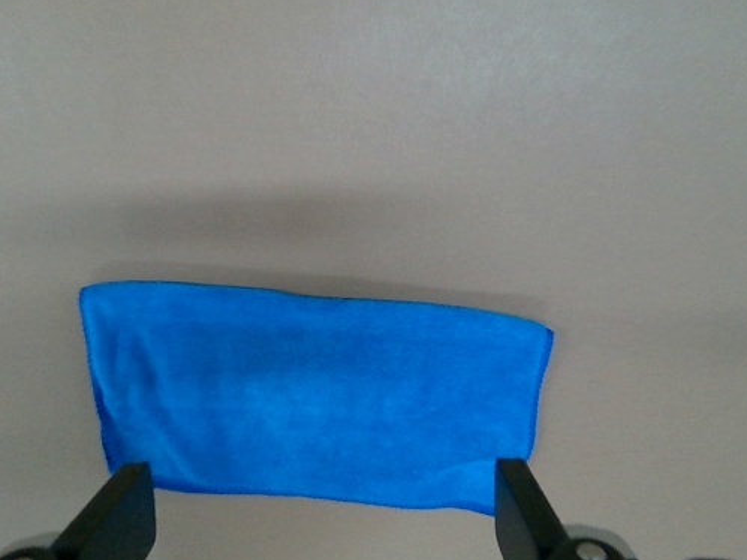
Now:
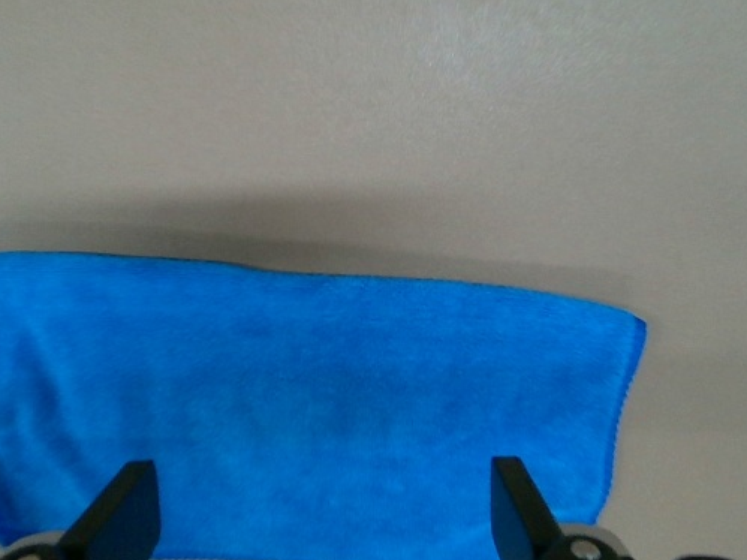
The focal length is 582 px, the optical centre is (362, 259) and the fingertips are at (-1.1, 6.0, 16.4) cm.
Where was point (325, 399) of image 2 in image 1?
[339, 382]
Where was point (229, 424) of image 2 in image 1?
[273, 399]
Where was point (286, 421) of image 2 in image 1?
[312, 397]
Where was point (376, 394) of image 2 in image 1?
[374, 379]
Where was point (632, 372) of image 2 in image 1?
[545, 365]
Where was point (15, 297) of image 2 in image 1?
[132, 311]
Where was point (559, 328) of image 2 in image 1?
[496, 335]
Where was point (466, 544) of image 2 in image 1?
[435, 483]
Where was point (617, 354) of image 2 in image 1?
[534, 353]
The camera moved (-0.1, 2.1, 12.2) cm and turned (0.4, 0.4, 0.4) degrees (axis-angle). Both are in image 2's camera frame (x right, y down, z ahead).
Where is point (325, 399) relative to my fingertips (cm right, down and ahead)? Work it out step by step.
Same point in image 1: (339, 382)
Lens distortion: small
With the camera's turn undone = (339, 382) rotated by (-0.4, -0.4, -0.4) degrees = (336, 386)
Disparity in y = 386 - 399 = -13 px
Pixels from centre = 386 - 259 = 127 px
Depth = (focal length × move down - pixels from centre × move ahead) / disparity = (582 × 2.1 - 127 × 12.2) / (-13) = (1222.2 - 1549.4) / (-13) = -327.2 / (-13) = 25.2 cm
Right of the camera = (x - centre x) × depth / focal length = (325 - 362) × 25.2 / 582 = -1.6 cm
Down from the camera = (y - centre y) × depth / focal length = (399 - 259) × 25.2 / 582 = 6.1 cm
From the fingertips = (right, down, depth) - fingertips = (-1.6, 6.1, 25.2) - (-1.1, 6.0, 16.4) = (-0.5, 0.1, 8.8) cm
Would the fingertips close on that exact spot? no
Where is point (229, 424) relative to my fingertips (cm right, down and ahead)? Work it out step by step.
Same point in image 1: (273, 399)
Lens distortion: small
With the camera's turn undone = (273, 399) rotated by (-0.4, -0.4, -0.4) degrees = (270, 404)
Disparity in x = 270 - 229 = 41 px
Pixels from centre = 270 - 362 = -92 px
Depth = (focal length × move right - pixels from centre × move ahead) / disparity = (582 × (-0.1) - (-92) × 12.2) / 41 = (-58.2 - (-1122.4)) / 41 = 1064.2 / 41 = 26.0 cm
Right of the camera = (x - centre x) × depth / focal length = (229 - 362) × 26.0 / 582 = -5.9 cm
Down from the camera = (y - centre y) × depth / focal length = (424 - 259) × 26.0 / 582 = 7.4 cm
From the fingertips = (right, down, depth) - fingertips = (-5.9, 7.4, 26.0) - (-1.1, 6.0, 16.4) = (-4.8, 1.4, 9.6) cm
Would the fingertips close on that exact spot? no
